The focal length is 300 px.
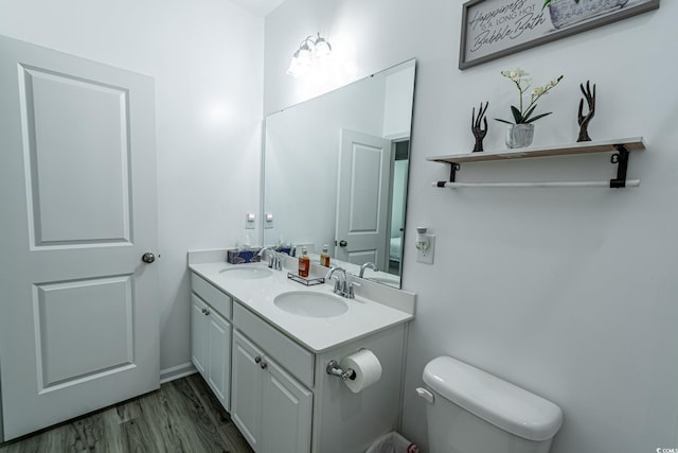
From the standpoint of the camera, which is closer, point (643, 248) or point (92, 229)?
point (643, 248)

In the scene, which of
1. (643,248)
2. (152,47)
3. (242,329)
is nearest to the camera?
(643,248)

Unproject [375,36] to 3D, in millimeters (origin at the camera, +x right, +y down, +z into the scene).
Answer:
(188, -976, 1536)

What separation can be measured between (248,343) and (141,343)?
0.96 m

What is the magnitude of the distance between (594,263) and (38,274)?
2.45m

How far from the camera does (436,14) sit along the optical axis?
1276mm

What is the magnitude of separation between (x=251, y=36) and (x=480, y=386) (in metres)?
2.63

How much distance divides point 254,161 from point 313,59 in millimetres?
907

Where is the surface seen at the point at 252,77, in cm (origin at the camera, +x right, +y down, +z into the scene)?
(-67, -115, 232)

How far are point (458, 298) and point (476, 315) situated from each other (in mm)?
91

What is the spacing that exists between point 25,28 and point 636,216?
273 centimetres

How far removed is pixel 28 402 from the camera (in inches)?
62.4

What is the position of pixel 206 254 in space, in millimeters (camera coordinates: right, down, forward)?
(-982, 203, 2205)

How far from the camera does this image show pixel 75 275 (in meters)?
1.66

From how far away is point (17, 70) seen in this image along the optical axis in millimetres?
1446

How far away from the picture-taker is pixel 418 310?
1378 mm

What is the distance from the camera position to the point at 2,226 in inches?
57.4

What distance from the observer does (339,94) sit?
179 cm

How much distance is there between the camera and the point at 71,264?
1.64 metres

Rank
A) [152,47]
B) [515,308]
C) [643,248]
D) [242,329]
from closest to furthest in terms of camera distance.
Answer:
1. [643,248]
2. [515,308]
3. [242,329]
4. [152,47]

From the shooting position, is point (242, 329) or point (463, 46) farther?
point (242, 329)

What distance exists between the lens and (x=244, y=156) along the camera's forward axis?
7.66ft
